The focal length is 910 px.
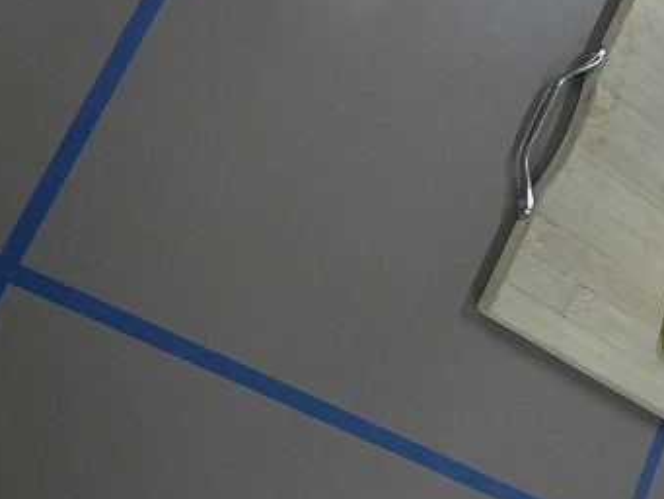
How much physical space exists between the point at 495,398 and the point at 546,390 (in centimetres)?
3.5

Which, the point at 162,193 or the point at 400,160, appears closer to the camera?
the point at 162,193

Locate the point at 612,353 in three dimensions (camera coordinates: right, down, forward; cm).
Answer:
(17.0, 6.3, 54.5)

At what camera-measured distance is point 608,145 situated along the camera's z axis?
0.539 meters

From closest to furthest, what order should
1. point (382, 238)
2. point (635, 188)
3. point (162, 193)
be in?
point (162, 193) → point (382, 238) → point (635, 188)

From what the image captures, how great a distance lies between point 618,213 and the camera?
543 mm

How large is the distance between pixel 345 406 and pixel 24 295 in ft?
0.581

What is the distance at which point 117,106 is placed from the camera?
0.460m

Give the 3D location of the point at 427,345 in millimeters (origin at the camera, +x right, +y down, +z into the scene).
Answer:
(55, 55, 520)

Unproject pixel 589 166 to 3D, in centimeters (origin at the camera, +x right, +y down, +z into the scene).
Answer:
(15.5, -5.0, 53.5)

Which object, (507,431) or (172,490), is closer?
(172,490)

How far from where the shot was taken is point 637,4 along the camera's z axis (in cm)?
54.2

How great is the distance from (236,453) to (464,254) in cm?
16.8

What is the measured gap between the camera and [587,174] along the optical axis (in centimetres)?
53.5

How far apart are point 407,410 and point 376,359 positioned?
35mm

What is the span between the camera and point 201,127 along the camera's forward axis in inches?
18.65

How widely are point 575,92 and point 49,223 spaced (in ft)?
1.023

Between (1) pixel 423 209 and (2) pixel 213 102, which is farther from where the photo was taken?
(1) pixel 423 209

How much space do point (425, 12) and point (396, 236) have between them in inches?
5.12

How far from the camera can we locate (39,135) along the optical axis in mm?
449

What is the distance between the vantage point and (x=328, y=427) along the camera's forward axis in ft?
1.647

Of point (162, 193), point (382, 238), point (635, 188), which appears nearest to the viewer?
point (162, 193)

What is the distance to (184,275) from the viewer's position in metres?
0.473
